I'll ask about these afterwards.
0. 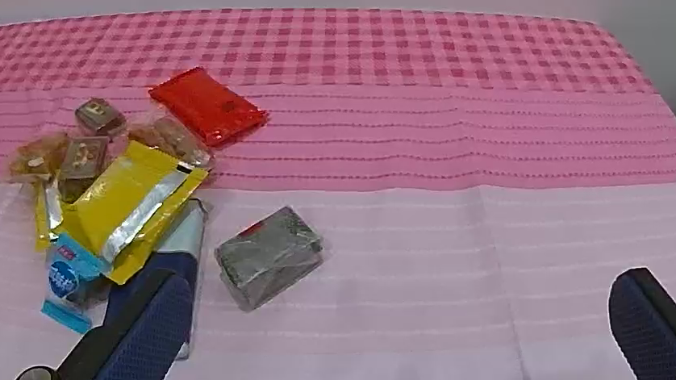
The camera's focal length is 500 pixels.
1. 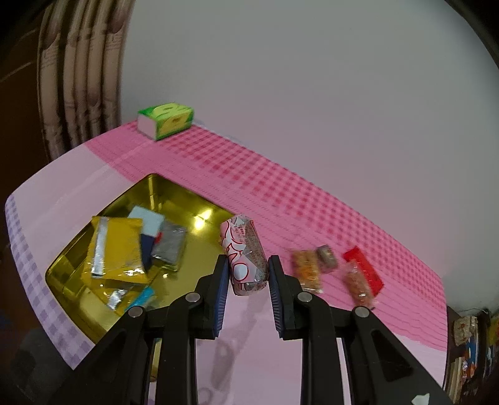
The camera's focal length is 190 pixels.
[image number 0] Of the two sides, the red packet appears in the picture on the left.
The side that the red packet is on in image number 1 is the right.
